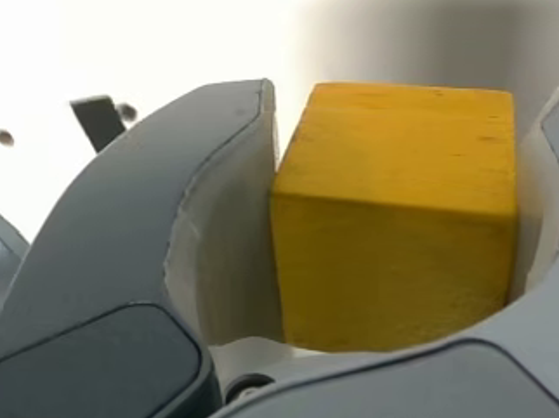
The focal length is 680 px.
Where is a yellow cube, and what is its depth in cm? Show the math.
Pixel: (356, 257)
Endpoints: (271, 218), (514, 213)
Size in the image = sqrt((514 - 271)^2 + (218 - 213)^2) = 243 px
Actual size: about 3.7 cm
Distance from the camera = focal length * actual size / size in the image = 680 * 3.7 / 243 = 10.4 cm
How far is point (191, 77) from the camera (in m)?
0.27
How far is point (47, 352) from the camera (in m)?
0.07
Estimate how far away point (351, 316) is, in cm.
11.4
